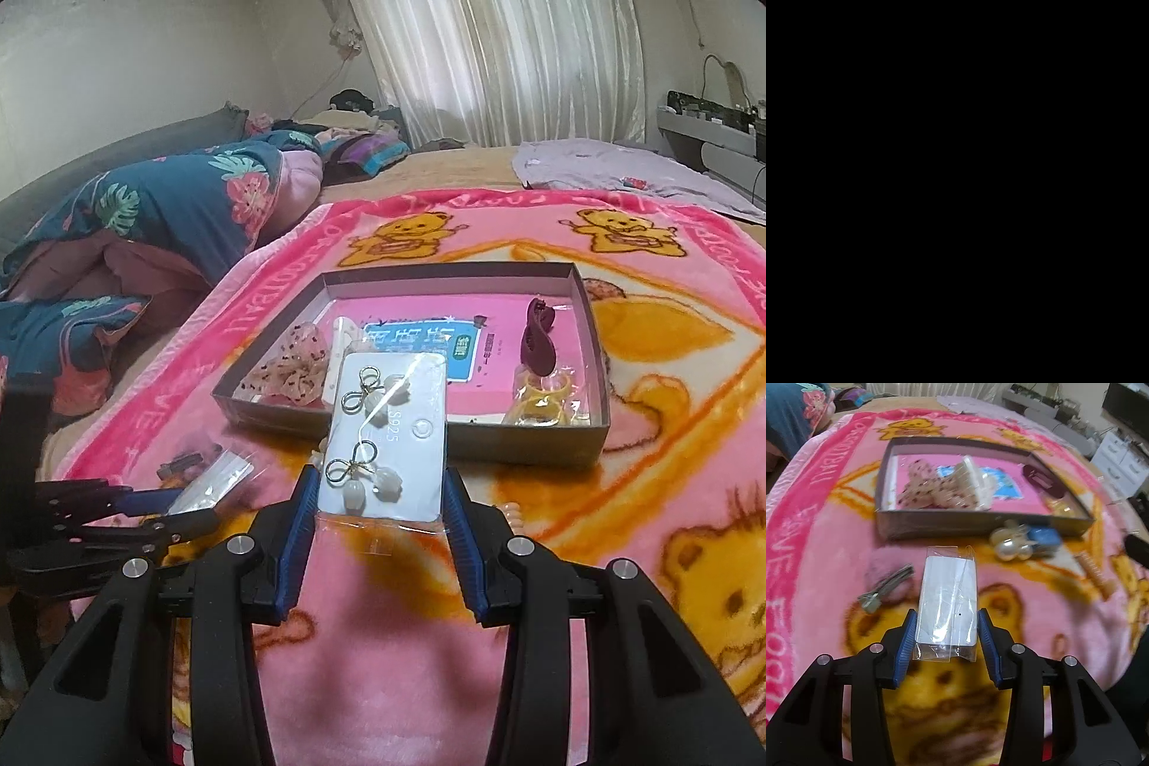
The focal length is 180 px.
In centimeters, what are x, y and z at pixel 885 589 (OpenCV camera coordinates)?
(-4.9, 1.0, 11.7)

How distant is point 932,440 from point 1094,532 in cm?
35.1

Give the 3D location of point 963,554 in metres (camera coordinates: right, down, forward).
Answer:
(0.006, -0.020, 0.179)

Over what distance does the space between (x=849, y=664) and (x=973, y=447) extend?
38.3 centimetres

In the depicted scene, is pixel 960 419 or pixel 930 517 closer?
pixel 930 517

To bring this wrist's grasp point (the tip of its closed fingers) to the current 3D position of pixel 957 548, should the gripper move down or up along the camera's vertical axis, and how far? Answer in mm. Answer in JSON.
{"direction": "up", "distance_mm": 58}

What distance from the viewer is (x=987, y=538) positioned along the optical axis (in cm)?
19.6

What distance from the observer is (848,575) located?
14.5 cm

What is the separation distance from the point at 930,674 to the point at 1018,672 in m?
0.073

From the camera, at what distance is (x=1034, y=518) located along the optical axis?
0.183 metres

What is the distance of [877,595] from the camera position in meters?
0.113

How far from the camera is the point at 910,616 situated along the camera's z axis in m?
0.107

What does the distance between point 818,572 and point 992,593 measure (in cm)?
16.8

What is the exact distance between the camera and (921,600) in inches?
4.71

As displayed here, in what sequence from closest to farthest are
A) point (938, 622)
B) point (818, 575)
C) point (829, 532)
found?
1. point (938, 622)
2. point (818, 575)
3. point (829, 532)

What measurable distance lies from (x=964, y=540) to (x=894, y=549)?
0.072 m

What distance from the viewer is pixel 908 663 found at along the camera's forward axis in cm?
8.2

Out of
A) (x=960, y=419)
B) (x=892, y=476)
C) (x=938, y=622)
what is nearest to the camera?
(x=938, y=622)

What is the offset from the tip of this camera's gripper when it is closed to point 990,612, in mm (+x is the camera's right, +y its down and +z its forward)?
(37, 0, 20)

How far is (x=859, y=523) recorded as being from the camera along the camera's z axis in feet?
0.589

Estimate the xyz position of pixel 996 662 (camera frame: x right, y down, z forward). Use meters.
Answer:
(0.018, 0.039, 0.074)

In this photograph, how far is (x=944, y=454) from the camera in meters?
0.295

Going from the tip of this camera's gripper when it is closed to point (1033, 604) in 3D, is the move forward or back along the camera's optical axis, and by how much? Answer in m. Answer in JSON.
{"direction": "forward", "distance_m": 0.027}

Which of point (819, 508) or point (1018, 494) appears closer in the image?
point (819, 508)

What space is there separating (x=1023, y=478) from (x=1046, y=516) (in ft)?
0.537

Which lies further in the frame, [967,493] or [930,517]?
[967,493]

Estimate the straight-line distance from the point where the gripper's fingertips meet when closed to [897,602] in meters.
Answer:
0.042
